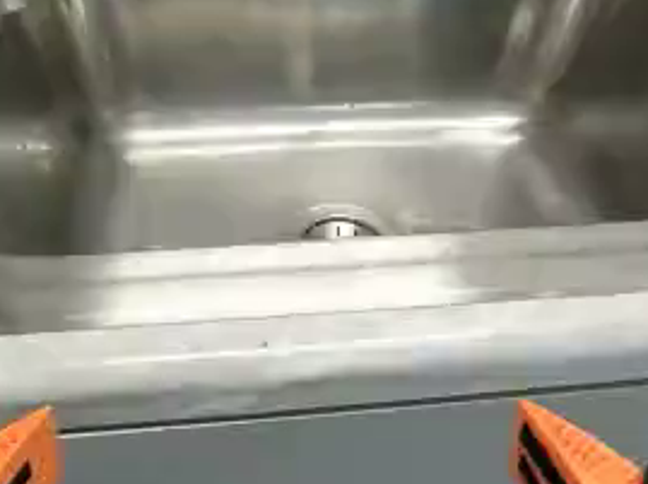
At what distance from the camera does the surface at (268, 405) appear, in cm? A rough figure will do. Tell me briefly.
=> From where the picture was taken, the surface at (268, 405) is about 24 cm away.
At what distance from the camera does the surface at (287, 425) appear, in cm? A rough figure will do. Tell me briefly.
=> From where the picture was taken, the surface at (287, 425) is about 25 cm away.
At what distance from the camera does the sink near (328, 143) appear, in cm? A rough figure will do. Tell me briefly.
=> From where the picture was taken, the sink near (328, 143) is about 66 cm away.
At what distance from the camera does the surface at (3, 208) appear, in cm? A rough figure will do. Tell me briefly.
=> From where the picture was taken, the surface at (3, 208) is about 35 cm away.
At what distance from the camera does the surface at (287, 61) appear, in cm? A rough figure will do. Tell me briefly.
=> From where the picture was taken, the surface at (287, 61) is about 63 cm away.
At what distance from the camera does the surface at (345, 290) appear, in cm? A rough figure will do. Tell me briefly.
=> From where the picture was taken, the surface at (345, 290) is about 25 cm away.
